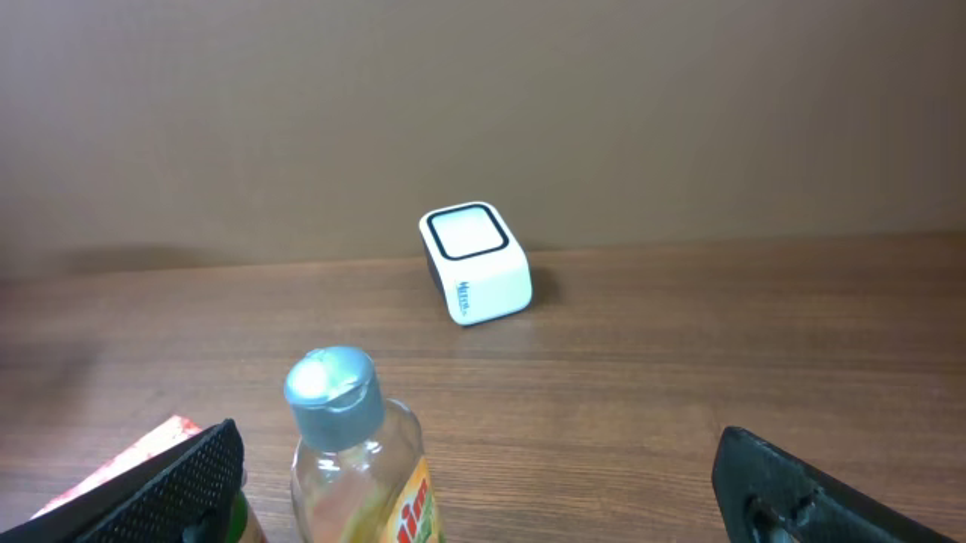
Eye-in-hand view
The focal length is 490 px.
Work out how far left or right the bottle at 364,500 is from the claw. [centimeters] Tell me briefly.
Probably 4.1 centimetres left.
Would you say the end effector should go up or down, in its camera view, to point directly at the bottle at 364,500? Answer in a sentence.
It's down.
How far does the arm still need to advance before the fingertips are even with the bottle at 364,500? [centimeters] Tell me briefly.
Looks like 5.3 centimetres.
